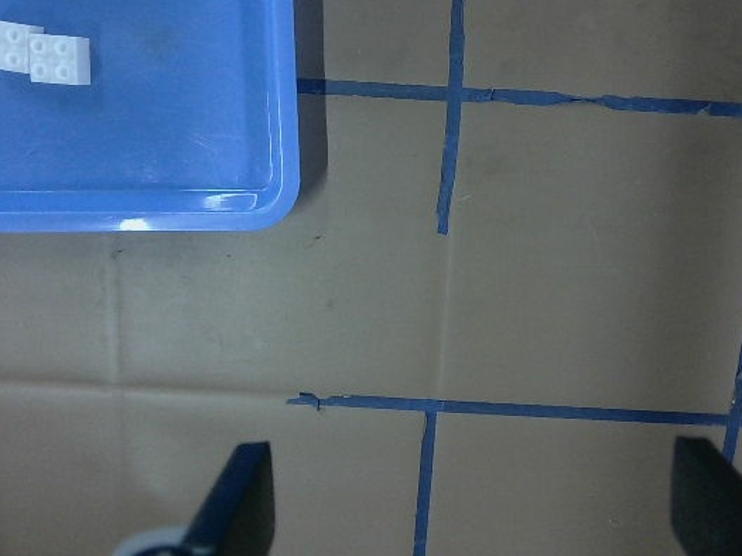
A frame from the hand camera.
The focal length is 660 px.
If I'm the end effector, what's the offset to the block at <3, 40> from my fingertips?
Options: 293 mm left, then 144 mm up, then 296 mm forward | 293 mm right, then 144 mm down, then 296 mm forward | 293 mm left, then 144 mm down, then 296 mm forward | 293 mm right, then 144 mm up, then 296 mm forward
293 mm left, then 144 mm up, then 296 mm forward
